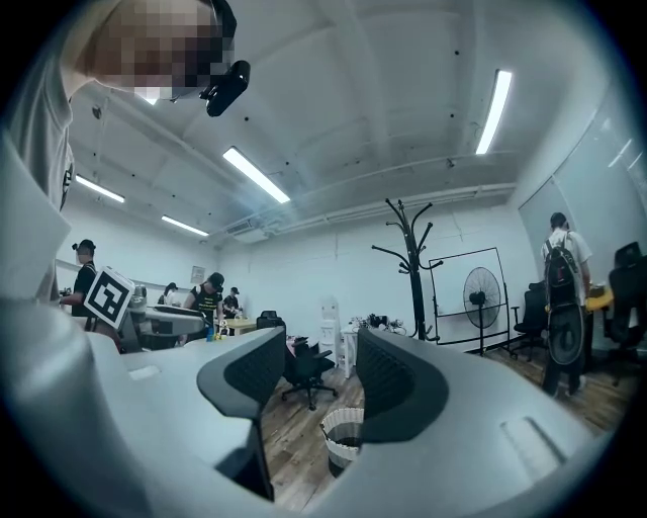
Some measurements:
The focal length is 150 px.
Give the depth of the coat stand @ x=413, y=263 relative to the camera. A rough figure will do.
Estimated at 0.7 m.
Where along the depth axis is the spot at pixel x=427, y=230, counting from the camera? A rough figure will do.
I'd estimate 0.6 m.
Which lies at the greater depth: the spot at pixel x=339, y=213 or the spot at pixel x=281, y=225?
The spot at pixel x=281, y=225, by depth.
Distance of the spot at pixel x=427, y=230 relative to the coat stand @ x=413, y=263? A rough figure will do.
Roughly 0.2 m.
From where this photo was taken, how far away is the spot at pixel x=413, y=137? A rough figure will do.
About 2.0 m.
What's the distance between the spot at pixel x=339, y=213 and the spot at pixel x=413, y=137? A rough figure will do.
It's about 2.0 m.
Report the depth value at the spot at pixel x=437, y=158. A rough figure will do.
I'd say 1.7 m.
